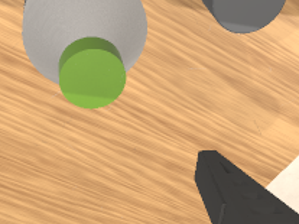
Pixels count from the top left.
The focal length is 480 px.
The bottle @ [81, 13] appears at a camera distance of 0.229 m.
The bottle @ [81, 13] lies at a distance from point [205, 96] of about 0.224 m.
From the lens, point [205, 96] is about 0.436 m away.
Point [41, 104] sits 0.410 m from the camera.
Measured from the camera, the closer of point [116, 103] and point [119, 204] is point [116, 103].
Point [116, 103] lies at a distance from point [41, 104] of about 0.065 m.
